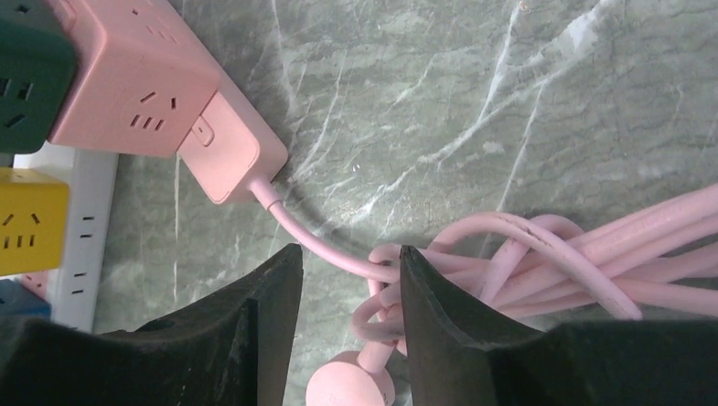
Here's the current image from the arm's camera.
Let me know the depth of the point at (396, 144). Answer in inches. 7.6 inches
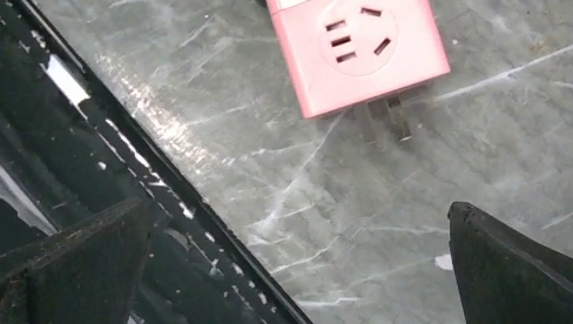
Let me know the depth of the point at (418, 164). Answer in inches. 9.9 inches
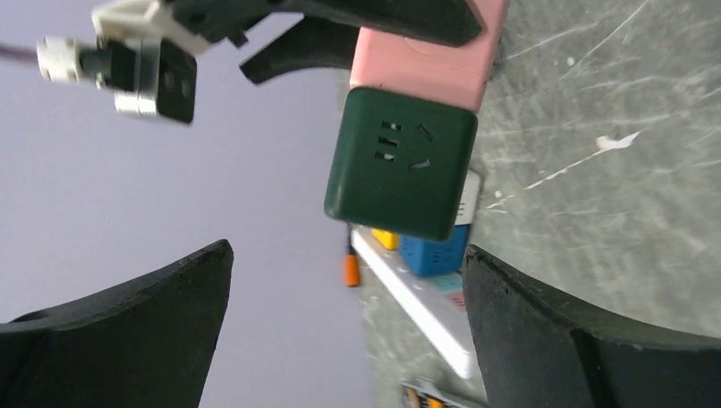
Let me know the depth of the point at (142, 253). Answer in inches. 26.8 inches
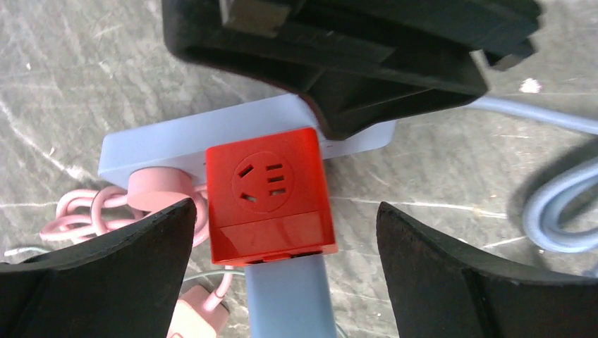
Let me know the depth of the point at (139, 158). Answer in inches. 6.5 inches
